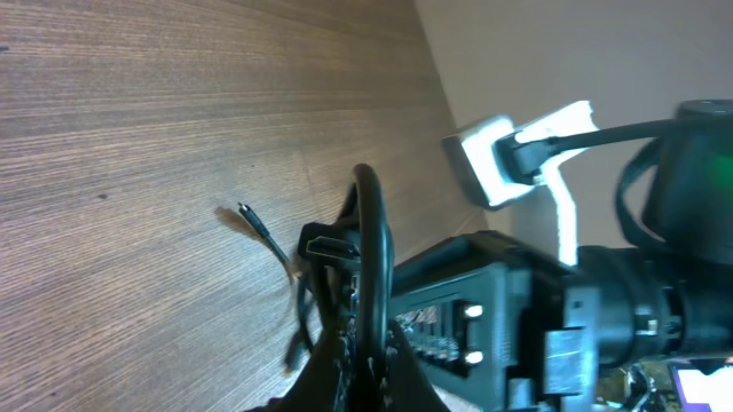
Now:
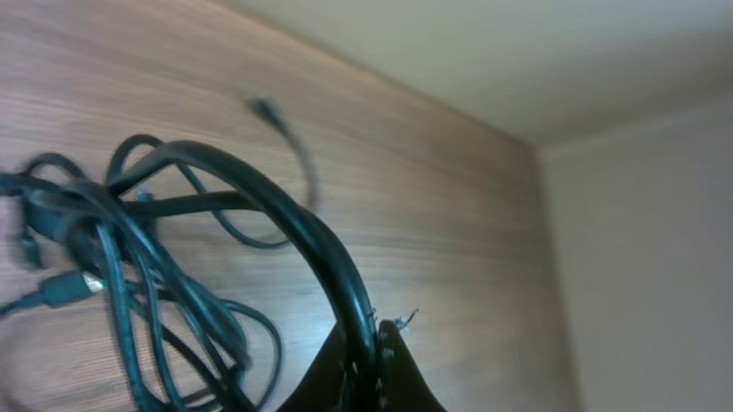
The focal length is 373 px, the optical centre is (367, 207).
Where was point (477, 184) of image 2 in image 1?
[331, 27]
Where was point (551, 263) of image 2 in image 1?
[439, 105]
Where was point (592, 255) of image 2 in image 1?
[477, 86]
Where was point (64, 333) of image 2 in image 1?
out of view
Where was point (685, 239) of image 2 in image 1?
[557, 44]
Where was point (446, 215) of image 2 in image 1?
[296, 69]
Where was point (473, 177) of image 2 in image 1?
[325, 19]
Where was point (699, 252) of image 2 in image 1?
[569, 54]
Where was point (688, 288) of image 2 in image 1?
[563, 95]
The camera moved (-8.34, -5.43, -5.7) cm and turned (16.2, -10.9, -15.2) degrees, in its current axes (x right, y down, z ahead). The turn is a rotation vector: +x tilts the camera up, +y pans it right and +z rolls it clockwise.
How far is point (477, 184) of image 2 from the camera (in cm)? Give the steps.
In image 1: (331, 27)
Lens distortion: small
Corrected for the turn = (331, 27) rotated by (-16.2, 10.9, 15.2) degrees = (433, 148)
Parallax in x = 433 - 477 = -44 px
Pixels from centre = 433 - 367 = 66 px
Depth = (focal length · move right - pixels from centre · move ahead) / parallax = (373 · (-8.34) - 66 · (-5.7)) / (-44) = (-3110.82 - (-376.2)) / (-44) = -2734.62 / (-44) = 62.2 cm
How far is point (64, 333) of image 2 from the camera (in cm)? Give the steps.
In image 1: out of view, so can't triangulate
Depth ≈ 22.9 cm
